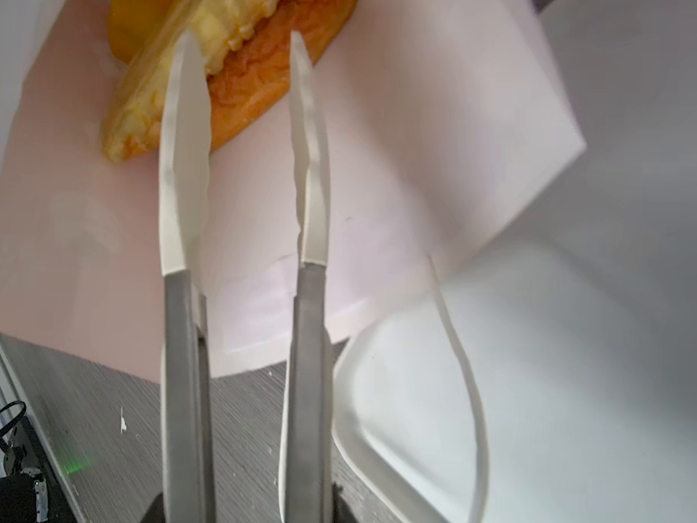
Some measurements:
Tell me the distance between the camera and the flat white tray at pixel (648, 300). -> 16.6 centimeters
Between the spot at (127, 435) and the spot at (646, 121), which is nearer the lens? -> the spot at (646, 121)
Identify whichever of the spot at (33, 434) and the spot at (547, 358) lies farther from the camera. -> the spot at (33, 434)
